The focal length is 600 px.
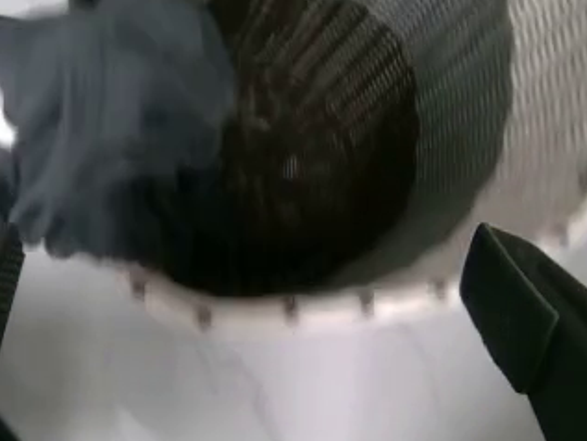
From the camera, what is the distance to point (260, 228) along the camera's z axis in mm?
768

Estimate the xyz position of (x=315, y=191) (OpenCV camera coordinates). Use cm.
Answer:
(2.4, -3.7, 79.0)

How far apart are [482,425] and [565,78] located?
0.531m

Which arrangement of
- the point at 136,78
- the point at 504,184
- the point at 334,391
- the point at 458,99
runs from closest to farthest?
1. the point at 136,78
2. the point at 504,184
3. the point at 458,99
4. the point at 334,391

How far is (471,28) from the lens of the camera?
0.632m

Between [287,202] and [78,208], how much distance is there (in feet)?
1.659

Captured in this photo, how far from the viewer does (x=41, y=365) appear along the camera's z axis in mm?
645

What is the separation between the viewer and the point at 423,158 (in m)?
0.683

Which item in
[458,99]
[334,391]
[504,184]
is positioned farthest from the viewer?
[334,391]

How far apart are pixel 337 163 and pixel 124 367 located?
0.374 metres

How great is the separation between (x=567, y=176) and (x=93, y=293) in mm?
501

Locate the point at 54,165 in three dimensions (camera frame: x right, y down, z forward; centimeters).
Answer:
(-11.1, -2.6, 26.6)

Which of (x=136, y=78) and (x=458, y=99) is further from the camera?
(x=458, y=99)

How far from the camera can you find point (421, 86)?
705 mm

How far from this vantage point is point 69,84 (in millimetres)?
247

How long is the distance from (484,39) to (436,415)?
18.98 inches

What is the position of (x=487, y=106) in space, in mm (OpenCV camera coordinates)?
(172, -103, 584)

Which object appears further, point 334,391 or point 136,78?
point 334,391

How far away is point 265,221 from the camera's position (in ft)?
2.526

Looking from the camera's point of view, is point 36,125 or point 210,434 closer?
point 36,125

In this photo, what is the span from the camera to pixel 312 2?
711 millimetres

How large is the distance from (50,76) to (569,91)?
1.242ft

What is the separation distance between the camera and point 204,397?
2.329ft
